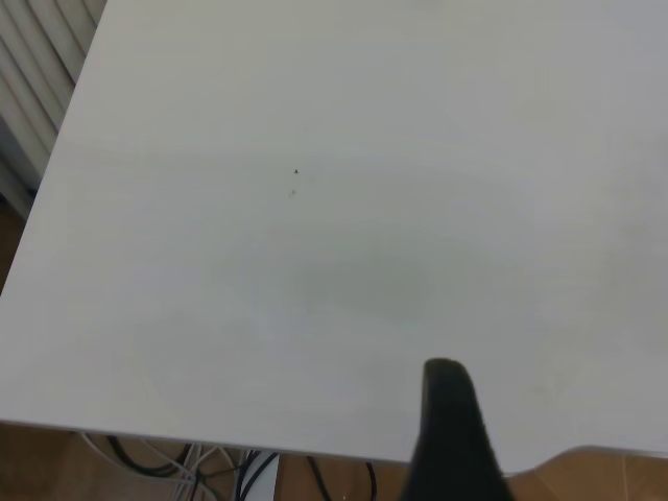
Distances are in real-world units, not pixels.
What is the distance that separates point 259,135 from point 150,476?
0.94 meters

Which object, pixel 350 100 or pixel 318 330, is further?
pixel 350 100

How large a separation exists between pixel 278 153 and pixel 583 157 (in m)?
0.27

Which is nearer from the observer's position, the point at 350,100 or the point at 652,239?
the point at 652,239

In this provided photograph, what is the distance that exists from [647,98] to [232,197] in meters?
0.39

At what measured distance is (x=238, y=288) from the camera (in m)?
0.51

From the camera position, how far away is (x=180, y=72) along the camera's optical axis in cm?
61.0

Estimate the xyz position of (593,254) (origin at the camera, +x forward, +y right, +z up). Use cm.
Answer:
(51.7, 20.2, 0.3)

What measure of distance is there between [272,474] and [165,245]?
2.761 ft

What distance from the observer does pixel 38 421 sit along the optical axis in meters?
0.46

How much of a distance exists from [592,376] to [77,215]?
16.84 inches

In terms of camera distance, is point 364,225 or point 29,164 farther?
point 29,164

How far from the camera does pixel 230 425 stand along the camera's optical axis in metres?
0.46

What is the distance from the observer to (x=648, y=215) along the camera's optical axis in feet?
1.75

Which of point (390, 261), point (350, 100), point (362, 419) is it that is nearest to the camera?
point (362, 419)

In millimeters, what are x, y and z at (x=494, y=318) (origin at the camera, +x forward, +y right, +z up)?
(492, 118, -47)

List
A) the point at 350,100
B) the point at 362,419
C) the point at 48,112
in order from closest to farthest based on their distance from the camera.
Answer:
the point at 362,419, the point at 350,100, the point at 48,112

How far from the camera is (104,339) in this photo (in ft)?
1.60

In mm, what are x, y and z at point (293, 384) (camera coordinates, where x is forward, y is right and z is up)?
(470, -35, -93)

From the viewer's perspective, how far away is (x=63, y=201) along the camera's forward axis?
546 millimetres

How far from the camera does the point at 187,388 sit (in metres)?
0.47

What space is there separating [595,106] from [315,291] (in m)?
0.31

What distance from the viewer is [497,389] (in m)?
0.47
